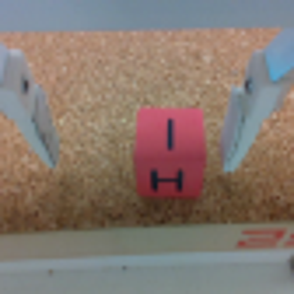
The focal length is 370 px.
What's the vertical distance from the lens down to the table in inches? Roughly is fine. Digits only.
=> 7
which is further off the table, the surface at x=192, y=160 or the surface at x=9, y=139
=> surface at x=192, y=160
